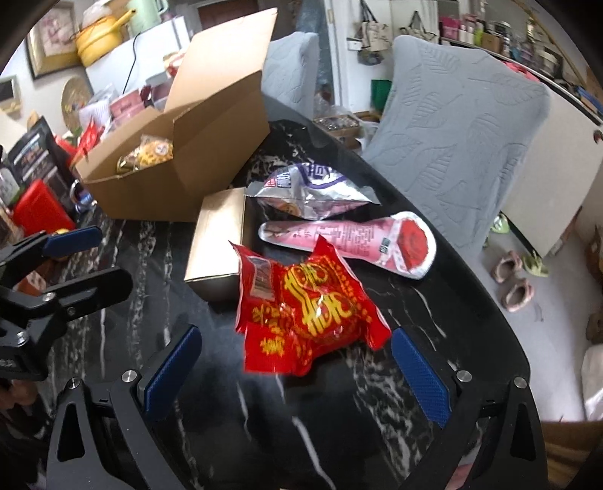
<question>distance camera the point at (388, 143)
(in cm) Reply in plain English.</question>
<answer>Measured from the camera, the point at (388, 143) is 52.9 cm away.</answer>
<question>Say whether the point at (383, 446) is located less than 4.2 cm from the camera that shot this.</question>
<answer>no</answer>
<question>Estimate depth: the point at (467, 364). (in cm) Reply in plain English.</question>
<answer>The distance between the lens and the point at (467, 364) is 12.2 cm.</answer>
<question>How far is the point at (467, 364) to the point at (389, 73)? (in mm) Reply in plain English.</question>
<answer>Between the point at (467, 364) and the point at (389, 73), the distance is 2373 mm.</answer>
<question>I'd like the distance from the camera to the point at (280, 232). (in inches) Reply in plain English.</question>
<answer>The range from the camera to the point at (280, 232) is 8.4 in.</answer>
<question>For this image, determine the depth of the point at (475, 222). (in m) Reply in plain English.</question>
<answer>The camera sees the point at (475, 222) at a depth of 0.380 m.</answer>
